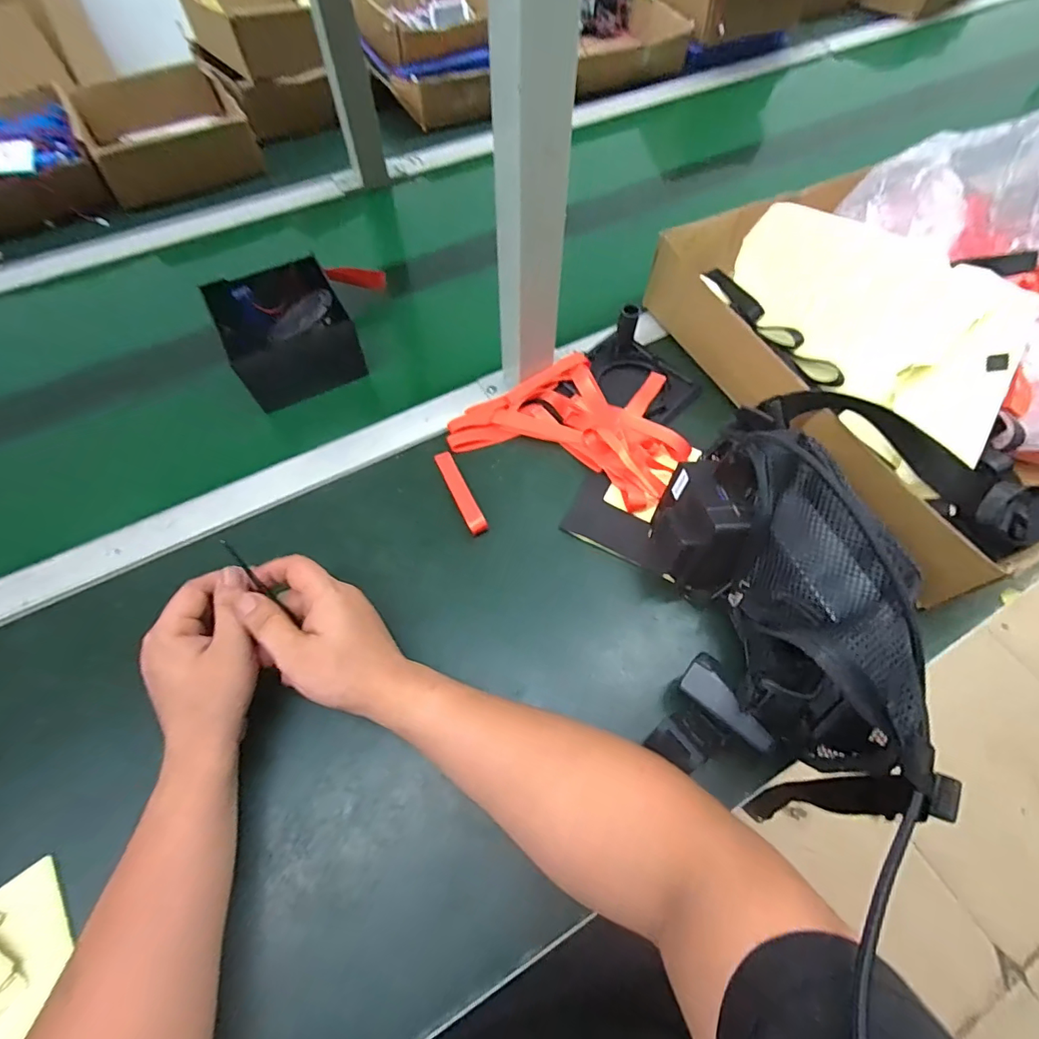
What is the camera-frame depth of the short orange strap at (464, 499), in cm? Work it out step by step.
Edges: (438, 453), (482, 534)
Actual size across the view ≈ 8.5 cm
Apparent size = √((482 − 438)² + (534 − 453)²) = 92 px
Focal length ≈ 500 px
Depth = focal length × actual size ÷ apparent size = 500 × 8.5 ÷ 92 = 46.2 cm
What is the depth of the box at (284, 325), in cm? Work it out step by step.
Edges: (262, 271), (311, 397)
Actual size across the view ≈ 13.7 cm
Apparent size = √((311 − 262)² + (397 − 271)²) = 135 px
Depth = focal length × actual size ÷ apparent size = 500 × 13.7 ÷ 135 = 50.7 cm
